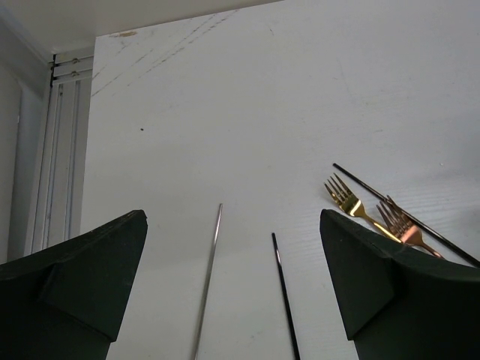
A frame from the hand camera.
Q1. Swiping the dark chopstick at [440, 238] away from the gripper: right or left, from the camera's view?
A1. Right.

Q2. If the gripper moves left in the camera's view, relative to the gold fork at [346, 199] is it heading away from it or toward it?
A2. Away from it.

Q3. Which direction, right or left, do you sweep the dark chopstick at [440, 238] to get it farther from the gripper, as the camera sees it?
A3. Right.

Q4. To avoid crossing, the arm entering from the image's left edge should take which object, the thin chopstick at [220, 208] or the gold fork at [346, 199]?
A4. The thin chopstick.

